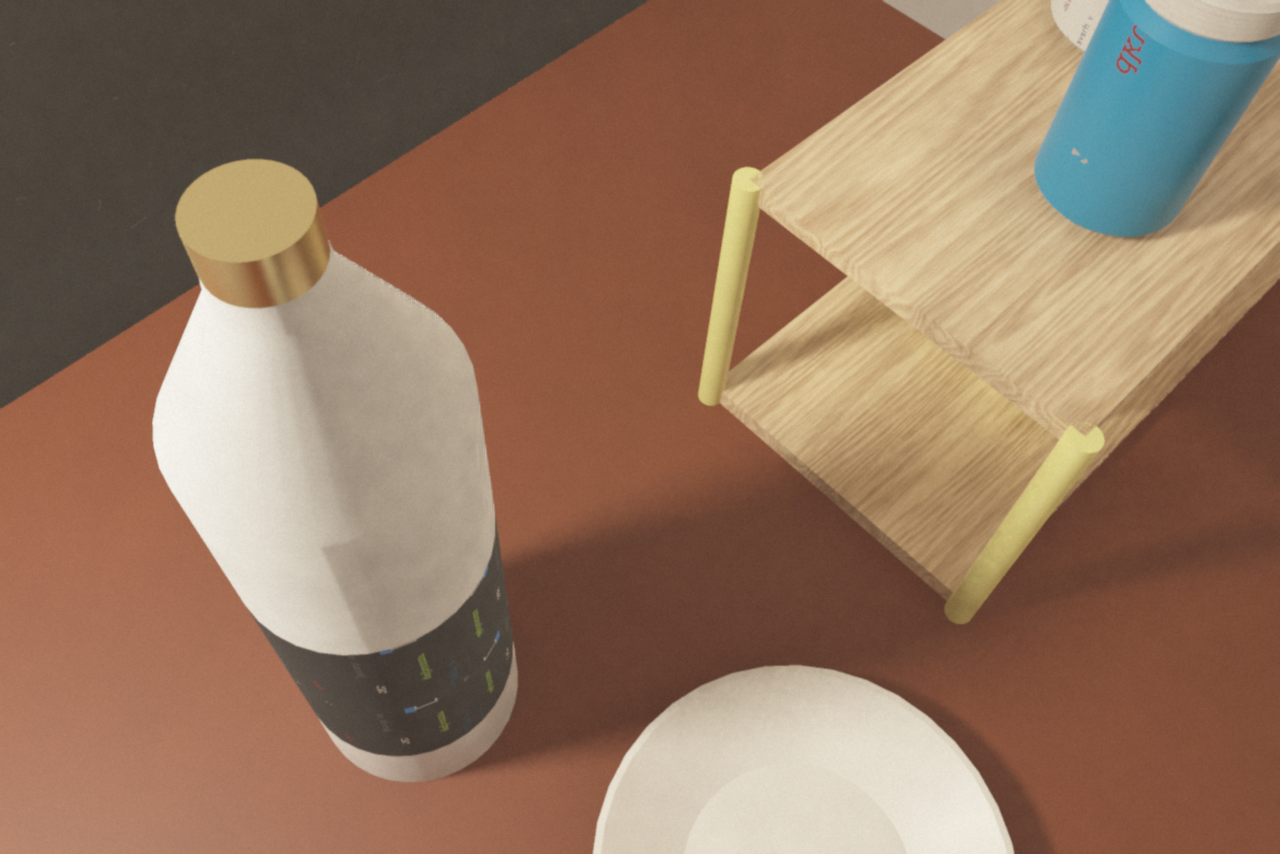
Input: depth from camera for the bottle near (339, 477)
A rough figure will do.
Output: ~28 centimetres
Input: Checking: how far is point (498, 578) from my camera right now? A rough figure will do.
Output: ~40 centimetres
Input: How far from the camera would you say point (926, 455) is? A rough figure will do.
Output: ~57 centimetres
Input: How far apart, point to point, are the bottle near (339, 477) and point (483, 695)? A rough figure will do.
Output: ~19 centimetres
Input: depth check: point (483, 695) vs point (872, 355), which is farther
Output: point (872, 355)
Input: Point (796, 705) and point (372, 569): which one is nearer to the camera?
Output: point (372, 569)
